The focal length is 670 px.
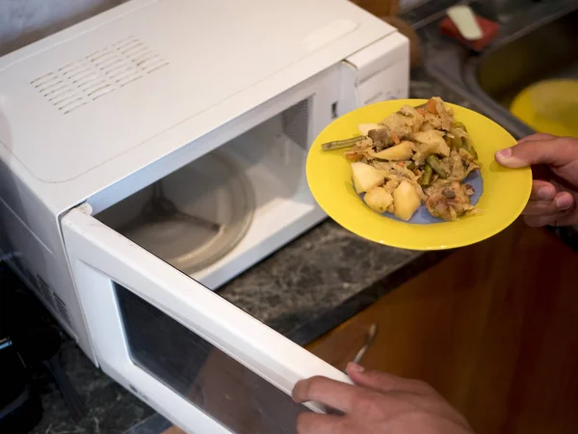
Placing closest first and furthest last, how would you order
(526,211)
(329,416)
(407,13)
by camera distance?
(329,416)
(526,211)
(407,13)

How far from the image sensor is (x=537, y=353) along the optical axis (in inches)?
45.6

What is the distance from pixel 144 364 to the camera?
762 mm

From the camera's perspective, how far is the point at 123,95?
74 centimetres

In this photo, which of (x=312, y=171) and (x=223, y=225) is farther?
(x=223, y=225)

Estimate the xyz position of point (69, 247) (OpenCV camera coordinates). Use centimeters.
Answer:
(-21, 3, 65)

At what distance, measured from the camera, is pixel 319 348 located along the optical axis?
2.83 feet

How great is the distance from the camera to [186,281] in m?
0.57

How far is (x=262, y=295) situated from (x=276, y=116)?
23 centimetres

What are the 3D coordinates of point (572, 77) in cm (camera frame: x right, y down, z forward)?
(58, -28, 137)

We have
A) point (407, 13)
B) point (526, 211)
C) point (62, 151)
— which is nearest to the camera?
point (62, 151)

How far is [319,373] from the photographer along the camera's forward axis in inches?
20.5

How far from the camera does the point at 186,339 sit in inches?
26.8

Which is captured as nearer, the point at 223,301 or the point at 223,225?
the point at 223,301

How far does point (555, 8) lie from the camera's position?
4.19ft

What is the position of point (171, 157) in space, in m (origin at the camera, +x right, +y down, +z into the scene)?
(-0.12, -0.06, 0.70)

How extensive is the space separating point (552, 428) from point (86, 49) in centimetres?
106

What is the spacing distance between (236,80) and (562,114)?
78cm

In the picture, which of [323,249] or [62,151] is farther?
[323,249]

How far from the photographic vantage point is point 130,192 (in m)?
0.69

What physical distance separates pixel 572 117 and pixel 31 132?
3.27 feet

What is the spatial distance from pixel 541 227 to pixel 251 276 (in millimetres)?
421

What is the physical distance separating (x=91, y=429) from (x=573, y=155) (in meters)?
0.63
